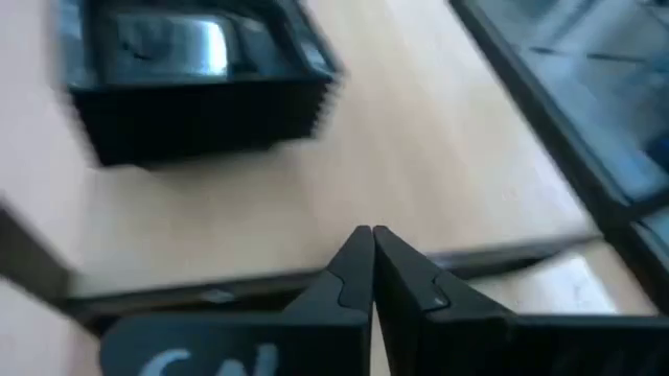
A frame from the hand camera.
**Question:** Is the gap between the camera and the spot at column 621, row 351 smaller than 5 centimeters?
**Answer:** yes

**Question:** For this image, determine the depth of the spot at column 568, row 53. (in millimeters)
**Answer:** about 2369 millimeters

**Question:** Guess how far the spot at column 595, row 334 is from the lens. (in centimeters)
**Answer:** about 3.4 centimeters

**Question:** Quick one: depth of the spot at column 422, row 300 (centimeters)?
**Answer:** about 6.1 centimeters

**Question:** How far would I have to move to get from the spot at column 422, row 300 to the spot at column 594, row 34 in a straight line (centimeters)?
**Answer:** about 348.3 centimeters

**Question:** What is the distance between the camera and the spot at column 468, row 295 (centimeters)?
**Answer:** about 6.4 centimeters

